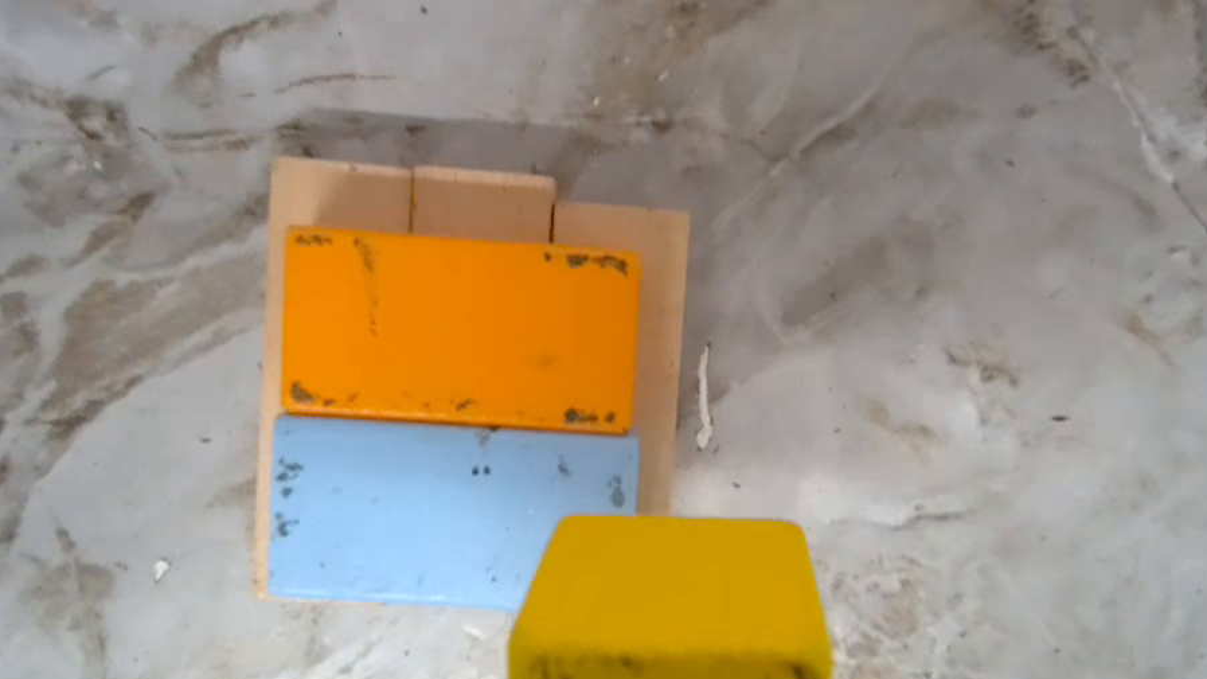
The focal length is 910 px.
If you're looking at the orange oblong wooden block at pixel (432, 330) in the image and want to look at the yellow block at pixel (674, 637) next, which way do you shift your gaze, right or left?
right

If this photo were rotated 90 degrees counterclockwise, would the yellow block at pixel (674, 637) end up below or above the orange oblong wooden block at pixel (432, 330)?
above

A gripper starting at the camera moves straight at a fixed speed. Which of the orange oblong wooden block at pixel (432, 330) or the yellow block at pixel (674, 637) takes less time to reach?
the yellow block

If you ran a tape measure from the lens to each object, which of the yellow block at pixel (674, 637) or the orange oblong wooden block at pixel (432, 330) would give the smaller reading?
the yellow block

